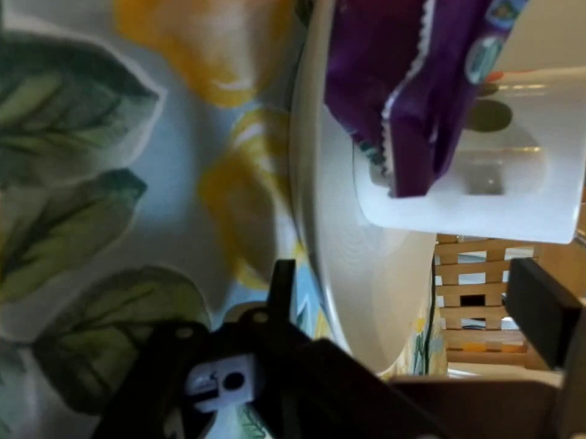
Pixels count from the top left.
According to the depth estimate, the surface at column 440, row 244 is 60.9 cm from the camera.
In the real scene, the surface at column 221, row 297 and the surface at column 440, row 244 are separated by 52.5 cm, point to point.
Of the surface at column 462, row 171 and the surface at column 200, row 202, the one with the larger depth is the surface at column 462, row 171.
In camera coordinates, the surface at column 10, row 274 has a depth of 8.1 cm.
